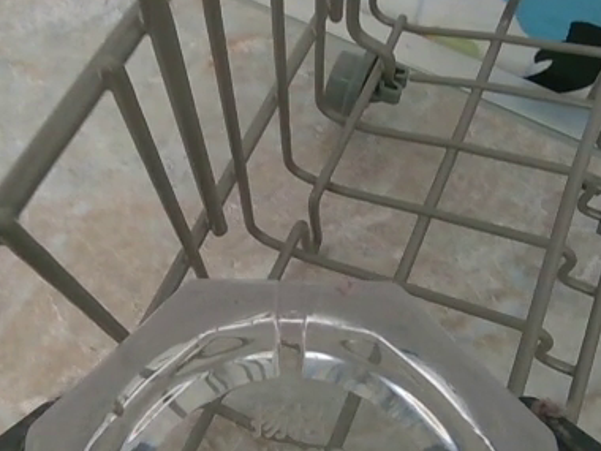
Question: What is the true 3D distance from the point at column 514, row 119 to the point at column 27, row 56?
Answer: 9.4 inches.

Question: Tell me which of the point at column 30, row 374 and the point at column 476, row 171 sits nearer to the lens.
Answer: The point at column 30, row 374.

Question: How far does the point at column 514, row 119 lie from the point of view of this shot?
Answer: 11.2 inches.

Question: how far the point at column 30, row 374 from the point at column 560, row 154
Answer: 9.4 inches.

